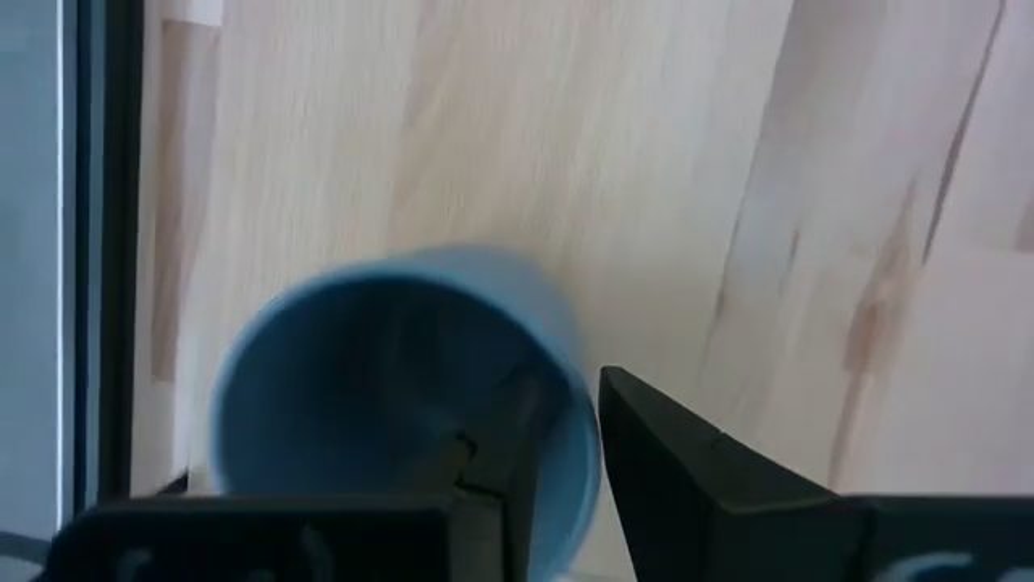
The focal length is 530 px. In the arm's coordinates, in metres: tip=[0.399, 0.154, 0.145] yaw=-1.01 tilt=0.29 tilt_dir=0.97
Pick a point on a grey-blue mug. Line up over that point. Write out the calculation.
Grey-blue mug: pixel (375, 354)
Spot straight below the gripper: (577, 331)
Gap right in the image ~ -0.071 m
Gap up in the image ~ -0.007 m
Image right, in the arm's axes = (cos(yaw), sin(yaw)) = (cos(-1.01), sin(-1.01)) = (0.532, -0.847)
Image up, in the arm's axes = (-sin(yaw), cos(yaw)) = (0.847, 0.532)
Move = gap right * image right + gap up * image up = -0.071 * (0.532, -0.847) + (-0.007) * (0.847, 0.532) = (-0.044, 0.056) m
Goal = tip + move = (0.399, 0.154) + (-0.044, 0.056) = (0.355, 0.210) m
Distance to move = sqrt((-0.044)**2 + 0.056**2) = 0.071 m
Lined up before the move (within 0.02 m)? 0.071 >= 0.02, so no
